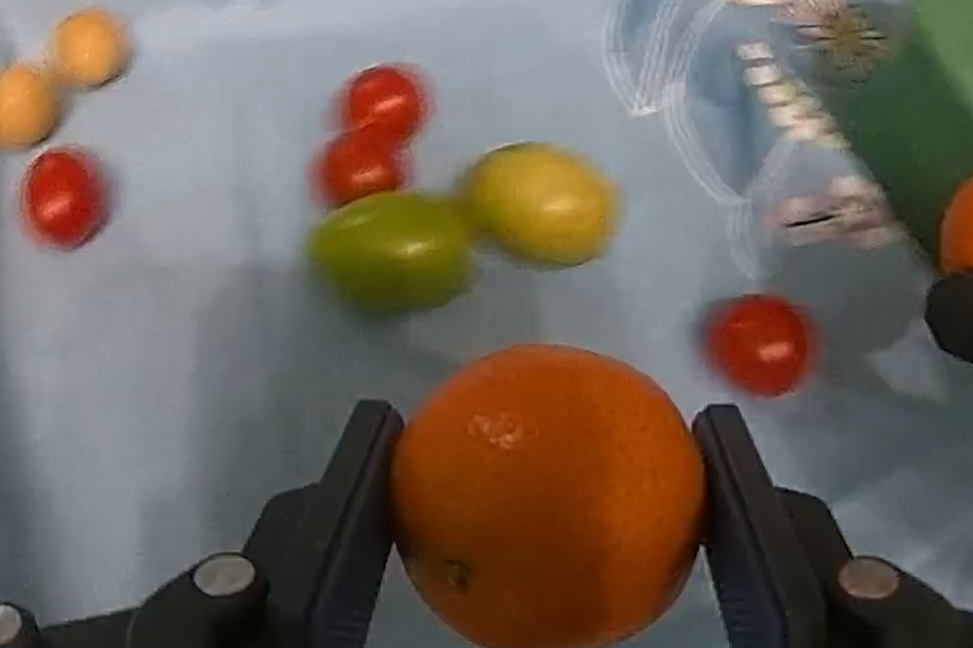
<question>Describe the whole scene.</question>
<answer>A dark gripper holds an orange fruit above a pale blue cloth. Small red, green and yellow tomato-like fruits lie on the cloth, with two small pale orange balls at the top left. At the upper right there is something green and some blurry pale patterning.</answer>
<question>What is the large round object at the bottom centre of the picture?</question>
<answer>An orange fruit, like an orange or mandarin</answer>
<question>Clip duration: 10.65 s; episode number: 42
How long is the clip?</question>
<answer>10.65 s</answer>
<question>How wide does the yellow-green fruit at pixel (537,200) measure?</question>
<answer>around 4.6 centimetres</answer>
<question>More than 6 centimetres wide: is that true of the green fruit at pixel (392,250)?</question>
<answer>no</answer>
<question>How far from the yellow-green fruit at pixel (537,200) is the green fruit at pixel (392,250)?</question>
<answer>around 4.5 centimetres</answer>
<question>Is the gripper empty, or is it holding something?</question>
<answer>Holding something</answer>
